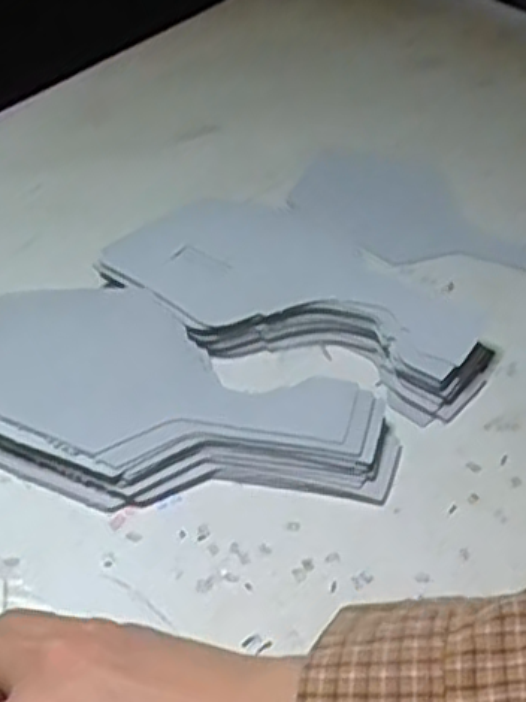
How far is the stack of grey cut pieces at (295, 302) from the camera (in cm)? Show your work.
Edge pixels: (101, 251), (485, 378)
Physical size ≈ 22.3 cm
Size in pixels = sqrt((485 - 101)^2 + (378 - 251)^2) = 404 px
Focal length ≈ 940 px
Distance from the camera = focal length * physical size / size in pixels = 940 * 22.3 / 404 = 51.9 cm
